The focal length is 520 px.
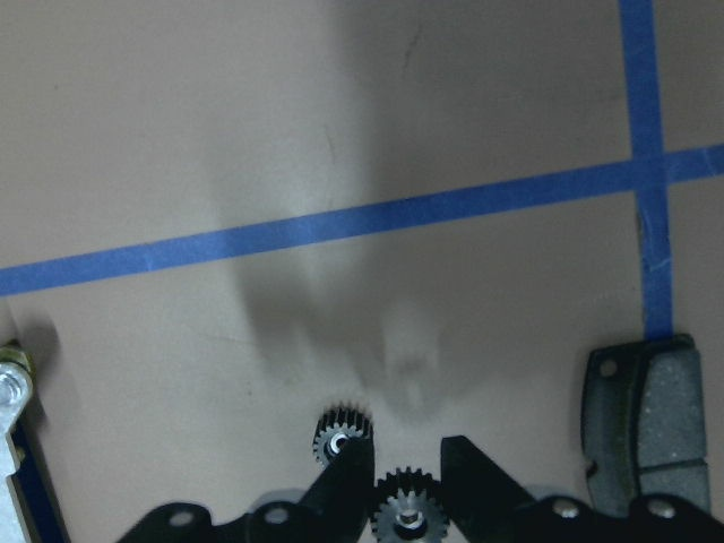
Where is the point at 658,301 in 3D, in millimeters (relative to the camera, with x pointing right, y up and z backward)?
(102, -10, -182)

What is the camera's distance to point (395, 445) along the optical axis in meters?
0.20

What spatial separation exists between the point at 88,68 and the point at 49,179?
0.04 m

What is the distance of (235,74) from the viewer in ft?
0.55

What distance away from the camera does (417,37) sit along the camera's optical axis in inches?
6.43

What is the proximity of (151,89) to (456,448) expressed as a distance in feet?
0.47

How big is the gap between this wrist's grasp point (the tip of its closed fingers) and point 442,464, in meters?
0.02

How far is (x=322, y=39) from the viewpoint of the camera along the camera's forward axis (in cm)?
16.4

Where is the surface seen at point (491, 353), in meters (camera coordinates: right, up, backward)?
(0.045, -0.029, -0.187)

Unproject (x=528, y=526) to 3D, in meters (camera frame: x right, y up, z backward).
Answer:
(0.032, -0.050, -0.103)

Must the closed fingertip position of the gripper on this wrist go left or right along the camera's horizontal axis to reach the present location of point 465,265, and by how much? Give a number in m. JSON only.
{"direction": "right", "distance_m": 0.022}

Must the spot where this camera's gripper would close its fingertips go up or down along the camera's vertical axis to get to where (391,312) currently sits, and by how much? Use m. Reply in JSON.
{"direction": "up", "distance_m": 0.044}

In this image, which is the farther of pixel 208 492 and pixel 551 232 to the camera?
pixel 208 492

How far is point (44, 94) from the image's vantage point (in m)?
0.17

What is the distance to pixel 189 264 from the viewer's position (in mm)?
181

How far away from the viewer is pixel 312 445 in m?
0.19

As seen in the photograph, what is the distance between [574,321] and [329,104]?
0.11 meters

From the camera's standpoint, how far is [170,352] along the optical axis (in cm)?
18.9

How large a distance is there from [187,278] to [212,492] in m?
0.09

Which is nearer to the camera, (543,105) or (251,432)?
(543,105)

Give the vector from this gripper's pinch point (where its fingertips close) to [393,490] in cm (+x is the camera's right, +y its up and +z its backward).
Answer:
(-0.4, -0.5, 0.9)

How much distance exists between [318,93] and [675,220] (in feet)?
0.41

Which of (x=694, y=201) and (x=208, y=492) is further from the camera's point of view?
(x=208, y=492)

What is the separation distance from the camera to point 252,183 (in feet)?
0.57

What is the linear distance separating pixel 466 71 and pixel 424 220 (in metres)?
0.05
